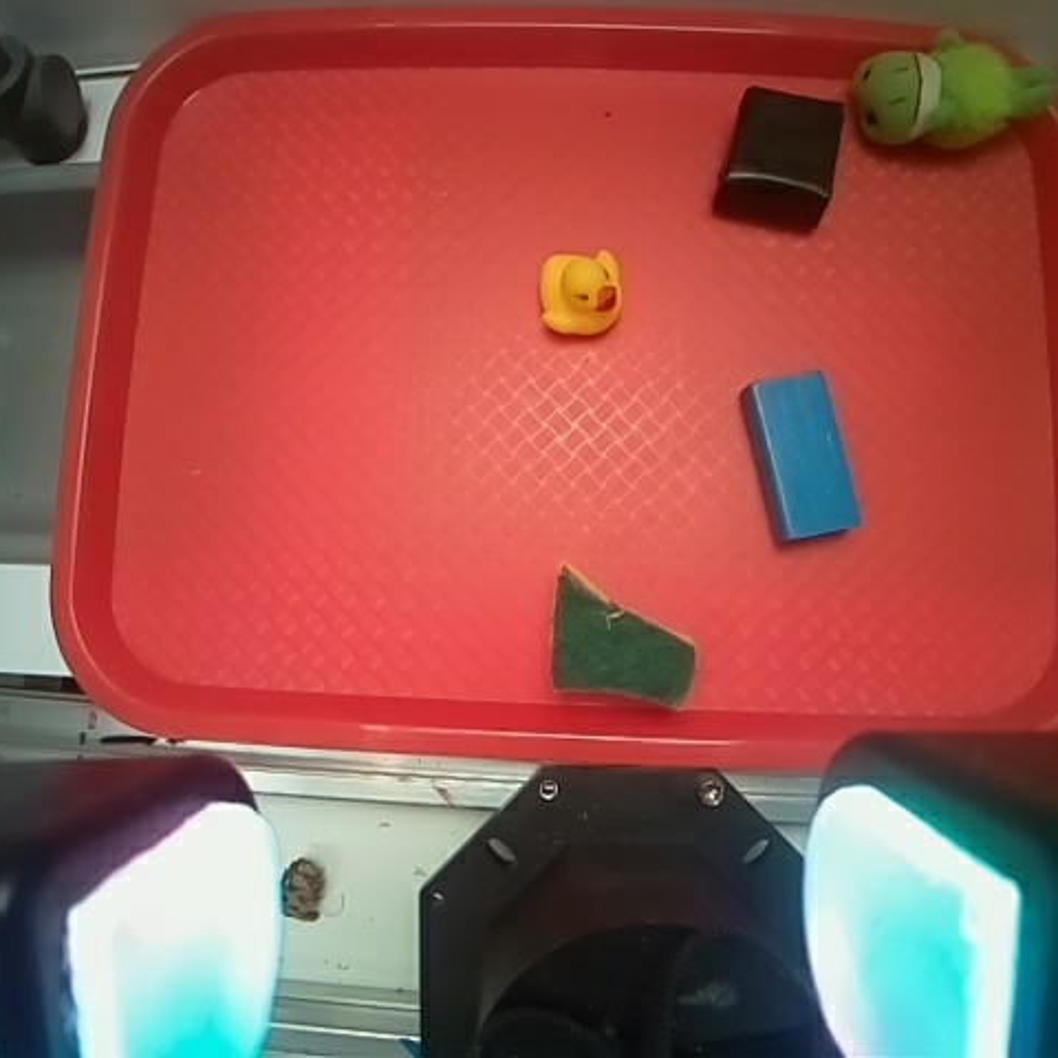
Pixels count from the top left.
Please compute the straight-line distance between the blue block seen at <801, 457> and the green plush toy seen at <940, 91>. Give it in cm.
15.3 cm

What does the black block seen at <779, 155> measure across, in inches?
1.6 in

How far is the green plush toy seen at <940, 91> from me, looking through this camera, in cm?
26.1 cm

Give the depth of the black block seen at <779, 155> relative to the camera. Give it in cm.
26.7 cm

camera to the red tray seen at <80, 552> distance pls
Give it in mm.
275 mm

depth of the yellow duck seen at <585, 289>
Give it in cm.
27.2 cm

